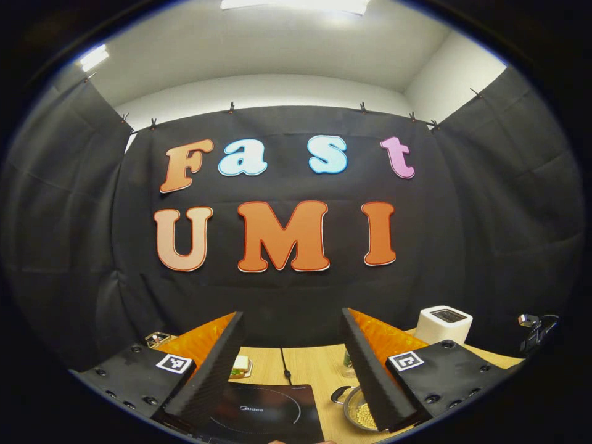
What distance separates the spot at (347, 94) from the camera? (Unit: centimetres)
The spot at (347, 94) sits 193 centimetres from the camera.

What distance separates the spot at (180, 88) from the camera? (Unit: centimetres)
The spot at (180, 88) sits 169 centimetres from the camera.

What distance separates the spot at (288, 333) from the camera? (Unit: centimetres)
The spot at (288, 333) sits 70 centimetres from the camera.

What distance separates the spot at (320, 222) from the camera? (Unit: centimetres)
The spot at (320, 222) sits 79 centimetres from the camera.

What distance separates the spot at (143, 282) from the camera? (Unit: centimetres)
The spot at (143, 282) sits 70 centimetres from the camera.

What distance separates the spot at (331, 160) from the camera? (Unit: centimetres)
The spot at (331, 160) sits 88 centimetres from the camera.

